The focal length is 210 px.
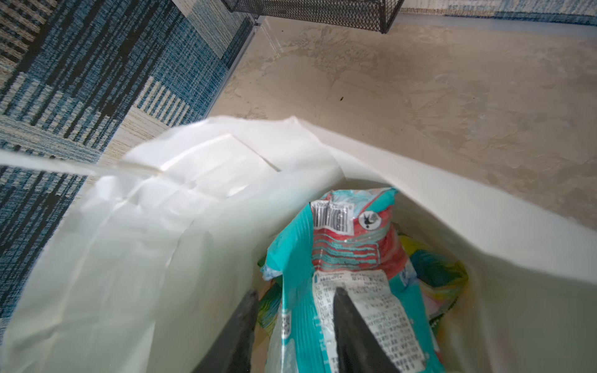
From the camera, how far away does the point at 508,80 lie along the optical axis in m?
0.28

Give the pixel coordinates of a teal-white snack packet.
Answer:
(349, 245)

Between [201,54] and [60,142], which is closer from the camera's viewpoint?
[60,142]

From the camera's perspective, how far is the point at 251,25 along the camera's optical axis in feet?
1.84

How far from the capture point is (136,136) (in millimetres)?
467

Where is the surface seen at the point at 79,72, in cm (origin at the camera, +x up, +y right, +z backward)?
(18.1, -37.4, -36.4)

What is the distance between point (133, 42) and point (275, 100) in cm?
29.0

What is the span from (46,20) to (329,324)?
538 mm

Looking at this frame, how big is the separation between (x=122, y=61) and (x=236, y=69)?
0.22m

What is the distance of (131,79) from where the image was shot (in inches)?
16.61

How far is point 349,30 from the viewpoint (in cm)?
39.8

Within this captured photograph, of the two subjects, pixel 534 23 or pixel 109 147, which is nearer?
pixel 534 23

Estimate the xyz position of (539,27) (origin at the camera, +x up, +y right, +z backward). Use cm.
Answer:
(19.8, 32.9, -28.3)

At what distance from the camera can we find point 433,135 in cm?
29.1

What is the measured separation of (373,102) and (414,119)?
66 mm

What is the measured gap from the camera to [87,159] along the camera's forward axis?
0.42 m

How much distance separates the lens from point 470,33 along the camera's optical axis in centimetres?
31.1

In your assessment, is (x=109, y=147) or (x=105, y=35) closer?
(x=105, y=35)
